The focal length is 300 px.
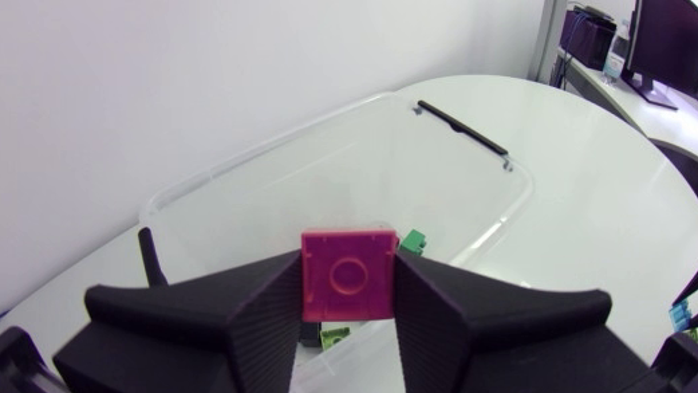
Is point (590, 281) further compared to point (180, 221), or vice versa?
point (590, 281)

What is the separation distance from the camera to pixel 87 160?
1.037 ft

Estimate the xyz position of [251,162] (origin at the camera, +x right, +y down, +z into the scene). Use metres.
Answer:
(-0.086, -0.029, 0.257)

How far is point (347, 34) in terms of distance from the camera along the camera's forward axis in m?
0.51

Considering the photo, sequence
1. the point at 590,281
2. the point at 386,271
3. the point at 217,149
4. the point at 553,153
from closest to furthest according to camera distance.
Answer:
the point at 386,271
the point at 590,281
the point at 217,149
the point at 553,153

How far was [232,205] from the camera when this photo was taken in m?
0.26

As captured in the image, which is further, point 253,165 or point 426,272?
point 253,165

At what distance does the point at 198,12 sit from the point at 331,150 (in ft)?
0.91

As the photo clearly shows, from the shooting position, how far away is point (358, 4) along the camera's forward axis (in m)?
0.49

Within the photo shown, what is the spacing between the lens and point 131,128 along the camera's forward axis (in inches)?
13.68

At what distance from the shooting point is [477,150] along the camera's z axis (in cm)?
25.2

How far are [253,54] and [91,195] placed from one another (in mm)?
343

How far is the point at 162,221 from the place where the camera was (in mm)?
214

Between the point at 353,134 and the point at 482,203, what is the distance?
0.485 feet

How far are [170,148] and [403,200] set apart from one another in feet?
1.17

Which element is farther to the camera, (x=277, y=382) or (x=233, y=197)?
(x=233, y=197)

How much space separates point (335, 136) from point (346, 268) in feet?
0.70

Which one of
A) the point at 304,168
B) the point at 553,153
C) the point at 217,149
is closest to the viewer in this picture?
the point at 304,168

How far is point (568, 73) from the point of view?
102.3 centimetres

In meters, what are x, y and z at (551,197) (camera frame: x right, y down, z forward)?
(0.342, 0.008, 0.433)

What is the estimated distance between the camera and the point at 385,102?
311 millimetres

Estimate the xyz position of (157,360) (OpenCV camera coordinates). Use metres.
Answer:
(-0.030, 0.027, 0.036)
